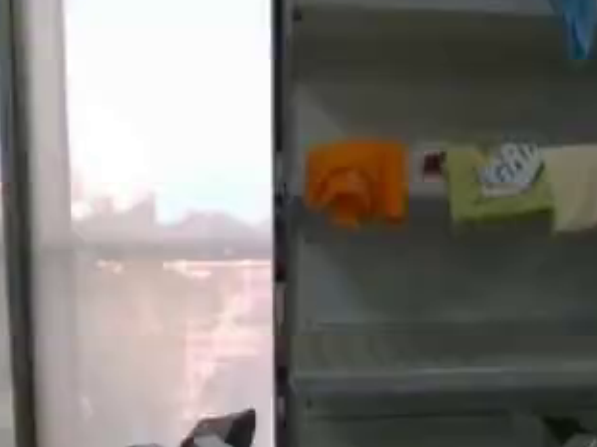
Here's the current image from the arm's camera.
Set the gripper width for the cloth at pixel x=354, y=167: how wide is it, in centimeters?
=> Just about 17.9 centimeters.
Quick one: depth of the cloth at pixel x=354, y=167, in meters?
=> Its depth is about 1.129 meters.
